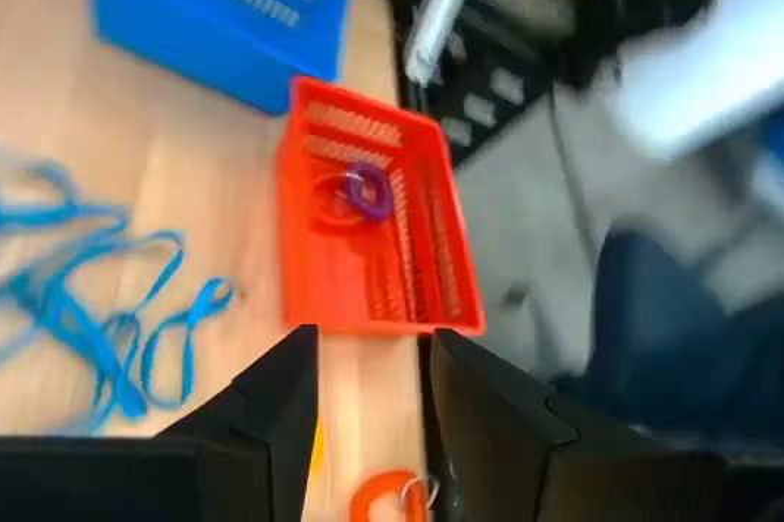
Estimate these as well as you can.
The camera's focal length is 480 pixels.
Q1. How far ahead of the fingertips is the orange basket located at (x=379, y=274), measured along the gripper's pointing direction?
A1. About 20.6 centimetres along the axis.

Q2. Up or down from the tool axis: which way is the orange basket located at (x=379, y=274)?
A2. Move down.

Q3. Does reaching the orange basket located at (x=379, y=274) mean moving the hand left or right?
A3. Right, that's it.

